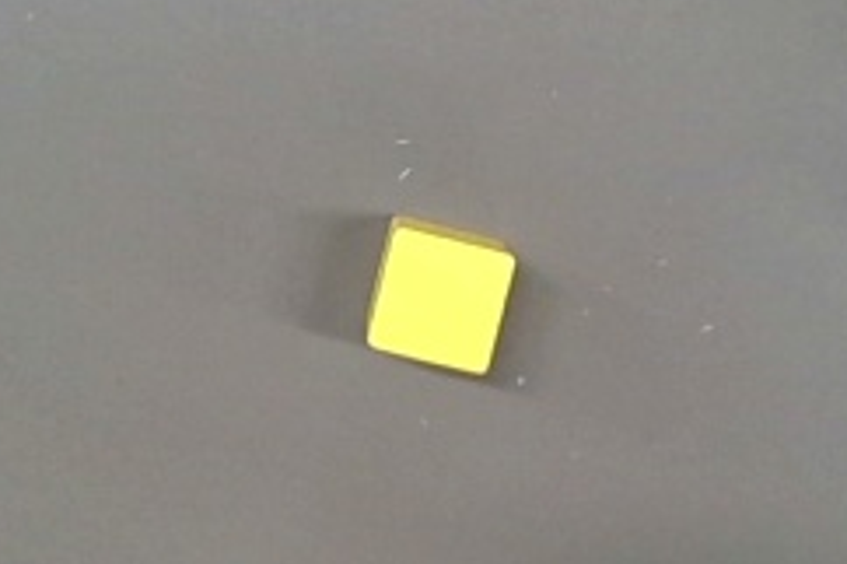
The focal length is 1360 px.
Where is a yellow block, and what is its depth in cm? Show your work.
Location: (442, 278)
Opposite edges: (424, 363), (457, 230)
Size in the image = √((457 − 424)² + (363 − 230)²) = 137 px
Physical size ≈ 5.4 cm
Depth = focal length × physical size / size in the image = 1360 × 5.4 / 137 = 53.6 cm
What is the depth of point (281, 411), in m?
0.590
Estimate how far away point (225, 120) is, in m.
0.574
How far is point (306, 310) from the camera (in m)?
0.585
